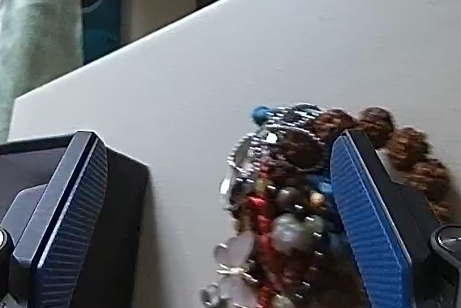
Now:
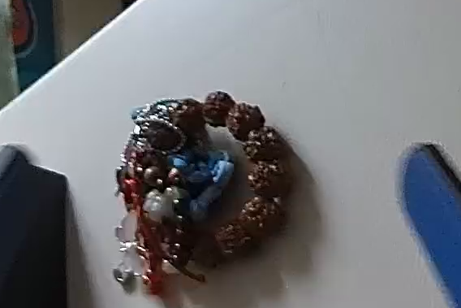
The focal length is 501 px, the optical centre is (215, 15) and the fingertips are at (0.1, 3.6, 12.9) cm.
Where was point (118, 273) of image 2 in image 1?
[207, 296]
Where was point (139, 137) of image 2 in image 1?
[270, 147]
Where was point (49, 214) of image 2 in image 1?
[126, 209]
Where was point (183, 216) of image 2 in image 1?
[322, 252]
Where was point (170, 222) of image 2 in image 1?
[304, 257]
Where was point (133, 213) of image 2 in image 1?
[250, 236]
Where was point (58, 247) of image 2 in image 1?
[130, 250]
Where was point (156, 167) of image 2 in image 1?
[294, 189]
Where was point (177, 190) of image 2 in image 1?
[320, 221]
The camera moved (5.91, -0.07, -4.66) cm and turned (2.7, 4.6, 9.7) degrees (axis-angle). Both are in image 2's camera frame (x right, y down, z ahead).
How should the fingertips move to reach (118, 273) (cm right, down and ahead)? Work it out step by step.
Same point in image 1: (207, 296)
Lens distortion: too large to triangulate
Depth by eye ≈ 25.8 cm
Right of the camera ≈ -5.6 cm
Down from the camera ≈ 14.9 cm
From the fingertips = (right, down, depth) - fingertips = (-5.6, 14.9, 25.8) - (0.1, 3.6, 12.9) = (-5.7, 11.3, 12.9) cm
Between the fingers? no
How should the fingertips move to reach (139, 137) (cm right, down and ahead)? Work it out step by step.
Same point in image 1: (270, 147)
Lens distortion: small
Without the rotation = (270, 147) rotated by (-2.7, -4.6, -9.7) degrees = (254, 164)
Parallax in x = 254 - 139 = 115 px
Pixels from centre = 254 - 215 = 39 px
Depth = (focal length × move right - pixels from centre × move ahead) / parallax = (501 × 5.91 - 39 × (-4.66)) / 115 = (2960.91 - (-181.74)) / 115 = 3142.65 / 115 = 27.3 cm
Right of the camera ≈ -4.3 cm
Down from the camera ≈ 6.9 cm
From the fingertips = (right, down, depth) - fingertips = (-4.3, 6.9, 27.3) - (0.1, 3.6, 12.9) = (-4.4, 3.3, 14.4) cm
Between the fingers? no
